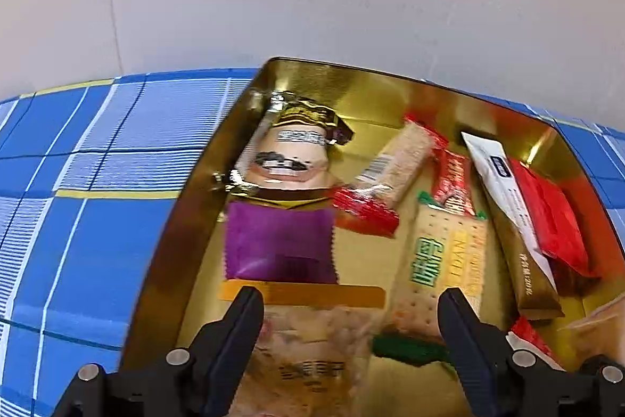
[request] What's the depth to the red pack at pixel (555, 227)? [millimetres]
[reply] ~207 mm
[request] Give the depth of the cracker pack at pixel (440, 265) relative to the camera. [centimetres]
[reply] ~17.6 cm
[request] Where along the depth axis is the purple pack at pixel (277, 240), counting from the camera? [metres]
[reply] ~0.164 m
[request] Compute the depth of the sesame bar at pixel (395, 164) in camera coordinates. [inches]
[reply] ~8.6 in
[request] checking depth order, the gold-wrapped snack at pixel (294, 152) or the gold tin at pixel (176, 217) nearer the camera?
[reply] The gold tin
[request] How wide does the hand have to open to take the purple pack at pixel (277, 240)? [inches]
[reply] ~2.3 in
